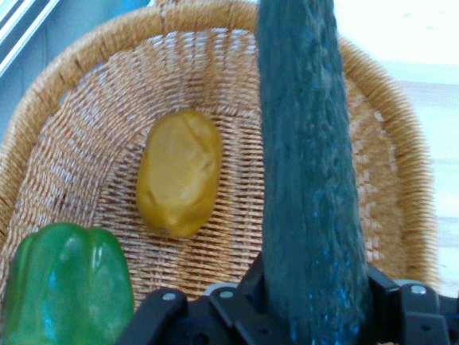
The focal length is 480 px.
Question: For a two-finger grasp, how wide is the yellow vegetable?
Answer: 2.0 in.

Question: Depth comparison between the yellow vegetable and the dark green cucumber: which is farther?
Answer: The yellow vegetable.

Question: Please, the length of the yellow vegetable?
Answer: 3.3 in.

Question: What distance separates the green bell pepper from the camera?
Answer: 10.1 in.

